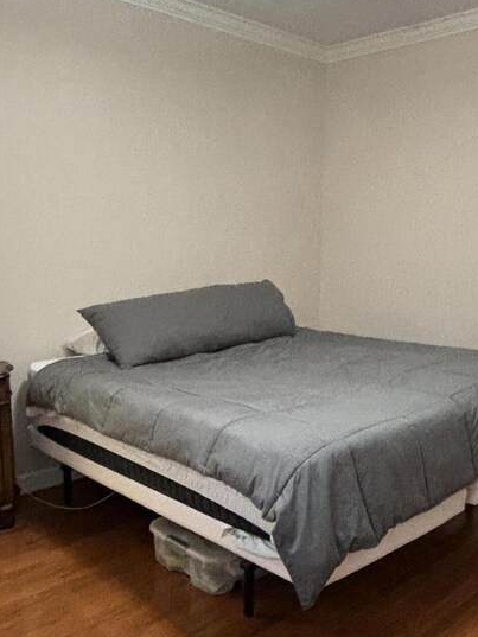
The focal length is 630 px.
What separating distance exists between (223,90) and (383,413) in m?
2.46

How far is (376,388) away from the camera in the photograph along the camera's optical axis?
8.02 ft

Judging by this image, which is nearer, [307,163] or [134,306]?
[134,306]

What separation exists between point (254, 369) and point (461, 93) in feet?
6.87

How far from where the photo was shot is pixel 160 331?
120 inches

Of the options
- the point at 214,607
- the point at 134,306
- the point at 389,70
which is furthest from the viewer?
the point at 389,70

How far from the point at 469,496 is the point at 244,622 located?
37.0 inches

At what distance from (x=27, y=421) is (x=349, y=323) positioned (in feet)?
7.32

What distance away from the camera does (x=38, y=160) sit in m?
3.11

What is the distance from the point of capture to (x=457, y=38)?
3.65 m

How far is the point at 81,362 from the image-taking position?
9.67ft

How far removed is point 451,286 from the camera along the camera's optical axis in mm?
3763

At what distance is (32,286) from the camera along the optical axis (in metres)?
3.12

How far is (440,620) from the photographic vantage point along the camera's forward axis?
206 cm

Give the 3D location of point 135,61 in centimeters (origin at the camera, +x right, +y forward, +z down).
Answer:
(-53, 341, -133)

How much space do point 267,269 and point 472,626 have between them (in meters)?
2.60

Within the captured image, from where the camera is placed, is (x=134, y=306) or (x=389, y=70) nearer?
(x=134, y=306)

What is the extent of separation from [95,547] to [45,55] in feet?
7.43

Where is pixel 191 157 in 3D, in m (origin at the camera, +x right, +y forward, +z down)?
(-0.27, 3.69, -0.91)

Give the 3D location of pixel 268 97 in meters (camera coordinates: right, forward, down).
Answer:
(0.19, 4.06, -1.38)

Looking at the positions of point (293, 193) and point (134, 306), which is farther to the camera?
point (293, 193)

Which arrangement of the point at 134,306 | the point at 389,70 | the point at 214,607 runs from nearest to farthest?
the point at 214,607 < the point at 134,306 < the point at 389,70

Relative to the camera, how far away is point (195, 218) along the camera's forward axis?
3.74 metres
